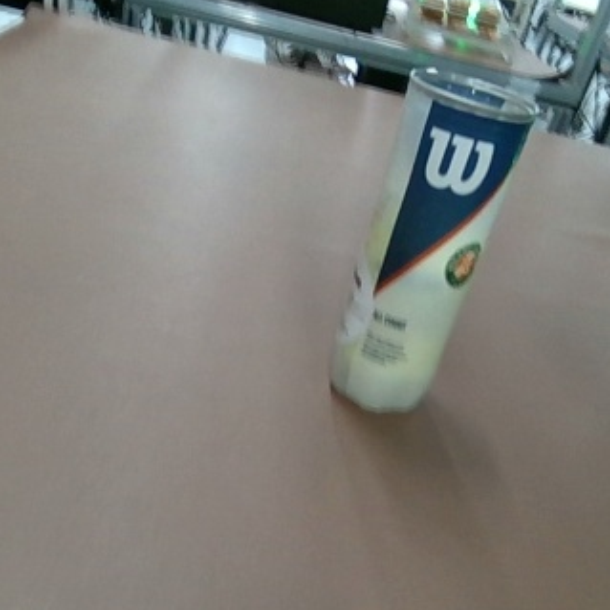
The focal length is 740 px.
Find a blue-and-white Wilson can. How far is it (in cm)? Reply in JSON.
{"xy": [467, 127], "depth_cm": 40.0}
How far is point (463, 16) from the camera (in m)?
2.08
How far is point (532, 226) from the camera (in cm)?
91.6
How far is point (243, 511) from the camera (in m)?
0.41
